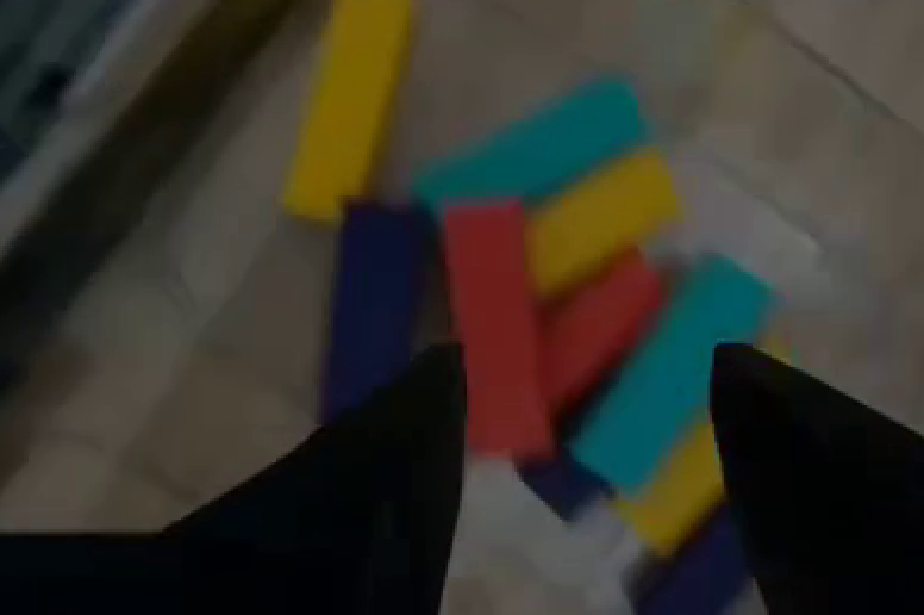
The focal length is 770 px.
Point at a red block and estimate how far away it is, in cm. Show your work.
Position in the image: (510, 432)
Opposite edges: (482, 206), (513, 456)
Apparent size = √((513 − 482)² + (456 − 206)²) = 252 px
Physical size ≈ 7.3 cm
Depth = focal length × physical size ÷ apparent size = 770 × 7.3 ÷ 252 = 22.3 cm
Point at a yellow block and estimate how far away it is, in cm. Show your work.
Position in the image: (367, 32)
Opposite edges: (316, 92), (390, 111)
Apparent size = √((390 − 316)² + (111 − 92)²) = 76 px
Physical size ≈ 2.3 cm
Depth = focal length × physical size ÷ apparent size = 770 × 2.3 ÷ 76 = 23.3 cm
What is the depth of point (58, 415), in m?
0.243
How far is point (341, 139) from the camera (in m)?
0.232
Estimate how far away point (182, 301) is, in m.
0.246
